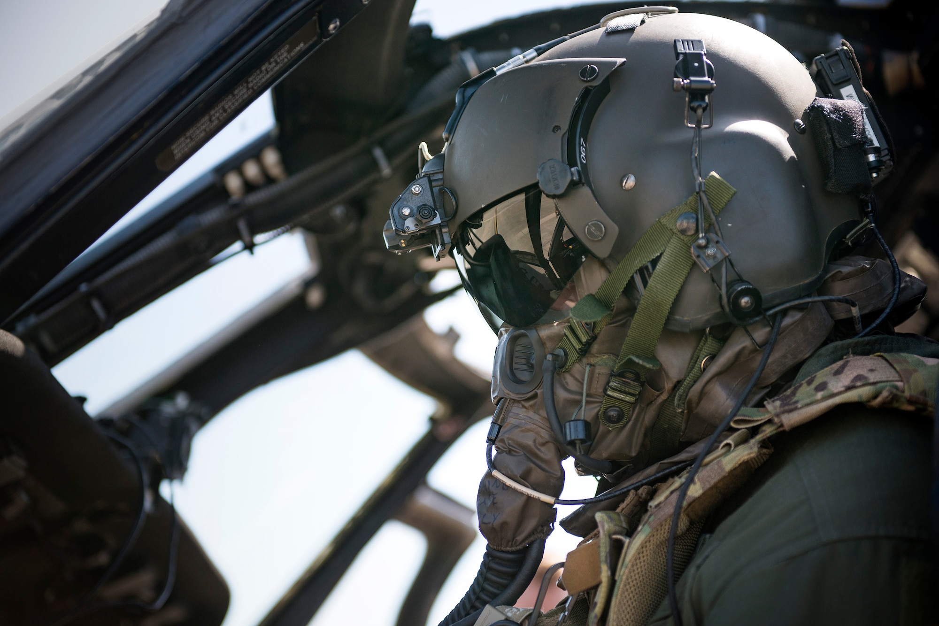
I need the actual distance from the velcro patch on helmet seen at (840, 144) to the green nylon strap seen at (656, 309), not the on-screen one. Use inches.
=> Around 7.0 inches, point to point.
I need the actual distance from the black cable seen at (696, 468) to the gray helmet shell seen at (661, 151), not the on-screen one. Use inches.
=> Around 9.0 inches, point to point.
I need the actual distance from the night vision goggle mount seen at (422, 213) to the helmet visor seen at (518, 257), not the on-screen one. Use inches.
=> Around 3.4 inches, point to point.
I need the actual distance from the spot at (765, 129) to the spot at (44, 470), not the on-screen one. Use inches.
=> Around 30.0 inches, point to point.
